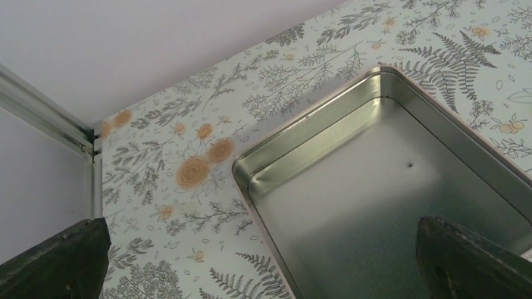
How big is the sideways gap from the hand to the tray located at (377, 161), and which way? Answer in cm. No need to be exact.
=> 11 centimeters to the right.
What distance along the pointing axis separates the jaws from the tray? Answer in cm. No need to be exact.
=> 20 centimeters.
